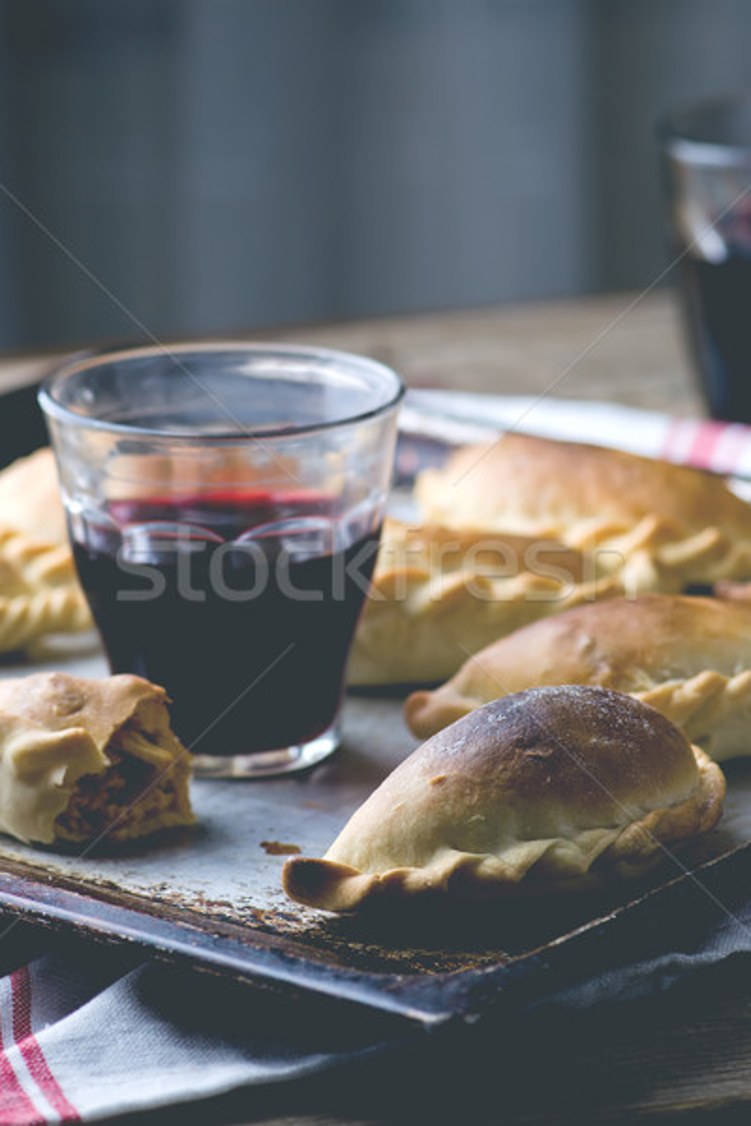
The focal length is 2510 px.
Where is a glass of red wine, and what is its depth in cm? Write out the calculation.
Location: (228, 530)
Edge pixels: (198, 346), (269, 774)
Size in the image = √((269 − 198)² + (774 − 346)²) = 434 px
Physical size ≈ 10.9 cm
Depth = focal length × physical size ÷ size in the image = 2510 × 10.9 ÷ 434 = 63.0 cm
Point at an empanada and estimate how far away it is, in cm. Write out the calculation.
Location: (521, 806)
Edge pixels: (284, 869), (705, 757)
Size in the image = √((705 − 284)² + (869 − 757)²) = 436 px
Physical size ≈ 9.4 cm
Depth = focal length × physical size ÷ size in the image = 2510 × 9.4 ÷ 436 = 54.1 cm
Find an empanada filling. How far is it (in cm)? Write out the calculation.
Location: (126, 791)
Edge pixels: (59, 837), (186, 755)
Size in the image = √((186 − 59)² + (837 − 755)²) = 151 px
Physical size ≈ 3.6 cm
Depth = focal length × physical size ÷ size in the image = 2510 × 3.6 ÷ 151 = 59.8 cm
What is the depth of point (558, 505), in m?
0.742
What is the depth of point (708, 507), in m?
0.735
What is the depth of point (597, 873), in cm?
54.2
